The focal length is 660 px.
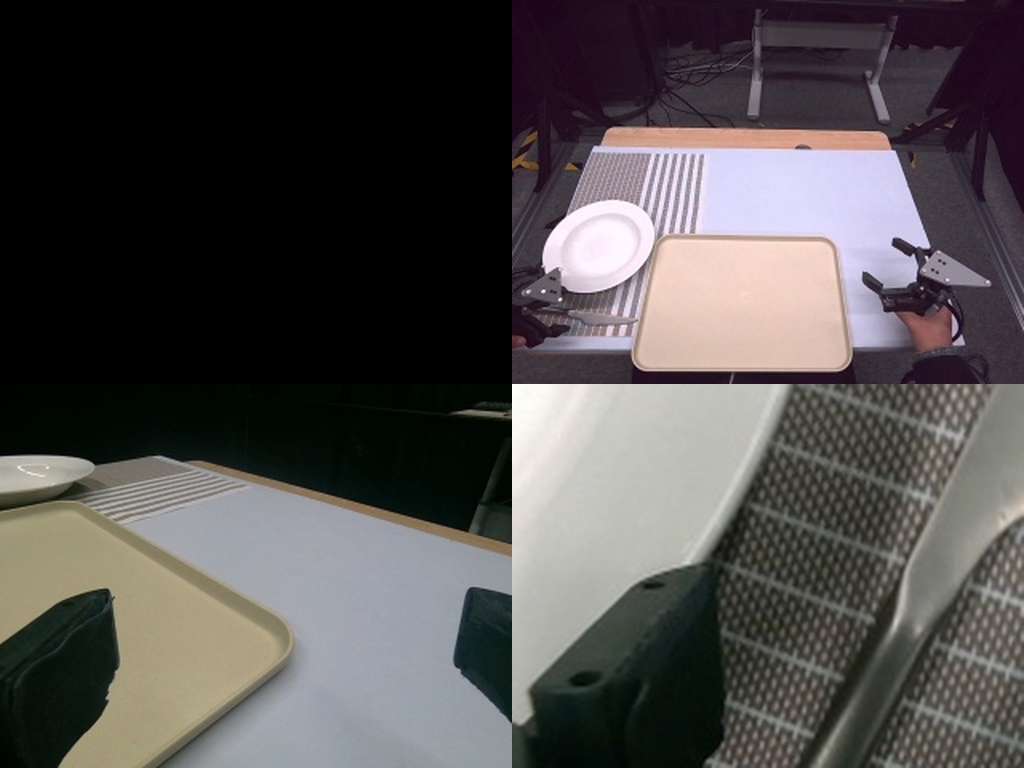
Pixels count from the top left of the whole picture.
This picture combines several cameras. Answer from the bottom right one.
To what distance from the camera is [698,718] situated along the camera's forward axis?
91mm

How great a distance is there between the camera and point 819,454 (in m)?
0.133

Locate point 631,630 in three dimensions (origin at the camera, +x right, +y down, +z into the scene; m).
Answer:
(-0.016, 0.007, 0.083)

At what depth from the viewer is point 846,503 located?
0.133m

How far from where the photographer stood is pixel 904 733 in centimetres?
13.1

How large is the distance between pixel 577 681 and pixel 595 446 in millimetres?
63

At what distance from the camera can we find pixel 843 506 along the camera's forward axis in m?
0.133

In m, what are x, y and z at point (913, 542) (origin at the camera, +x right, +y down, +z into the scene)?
(0.029, -0.007, 0.130)

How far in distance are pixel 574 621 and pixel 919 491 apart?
0.067 m

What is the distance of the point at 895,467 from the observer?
13.0 cm

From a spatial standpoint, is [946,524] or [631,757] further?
[946,524]

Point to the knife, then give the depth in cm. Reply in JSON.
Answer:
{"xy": [973, 527], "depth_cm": 12.3}

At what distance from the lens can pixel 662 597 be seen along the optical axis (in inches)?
3.61

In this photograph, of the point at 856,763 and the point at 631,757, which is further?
the point at 856,763

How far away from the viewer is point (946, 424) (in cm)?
12.7

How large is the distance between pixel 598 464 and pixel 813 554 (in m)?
0.043

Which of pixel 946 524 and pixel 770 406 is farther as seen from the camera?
pixel 946 524

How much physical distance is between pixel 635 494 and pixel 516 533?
31 millimetres
